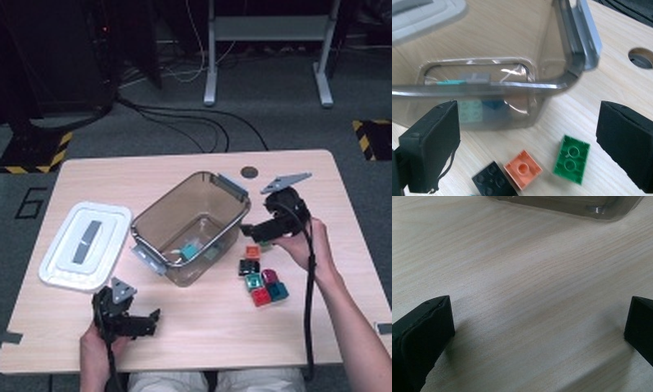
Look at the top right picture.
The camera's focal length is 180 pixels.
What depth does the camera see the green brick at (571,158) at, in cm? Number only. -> 21.3
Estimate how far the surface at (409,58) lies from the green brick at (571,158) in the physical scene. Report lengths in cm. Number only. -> 27.5
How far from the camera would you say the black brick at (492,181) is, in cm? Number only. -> 19.6
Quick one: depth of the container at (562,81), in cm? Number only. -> 13.0
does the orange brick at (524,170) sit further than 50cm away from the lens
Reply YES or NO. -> NO
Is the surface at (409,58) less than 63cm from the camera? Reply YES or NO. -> YES
